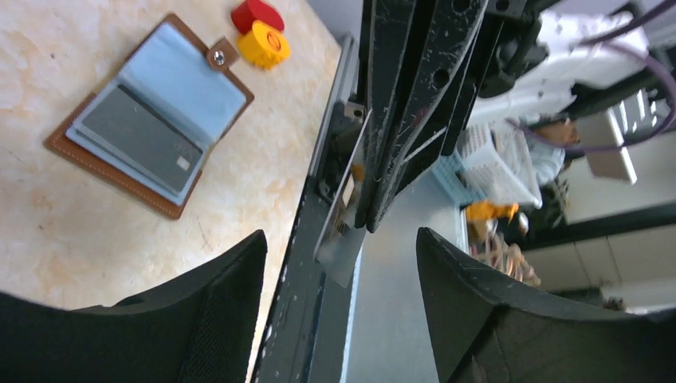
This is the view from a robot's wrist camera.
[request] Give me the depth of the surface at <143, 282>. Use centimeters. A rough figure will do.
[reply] ~26 centimeters
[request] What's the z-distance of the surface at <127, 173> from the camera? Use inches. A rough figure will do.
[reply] ~10 inches
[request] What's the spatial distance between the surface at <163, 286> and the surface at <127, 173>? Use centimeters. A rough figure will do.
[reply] ~22 centimeters
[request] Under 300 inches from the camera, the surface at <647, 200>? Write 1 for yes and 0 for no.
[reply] 1
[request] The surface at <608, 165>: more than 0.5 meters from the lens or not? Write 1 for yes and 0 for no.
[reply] 1
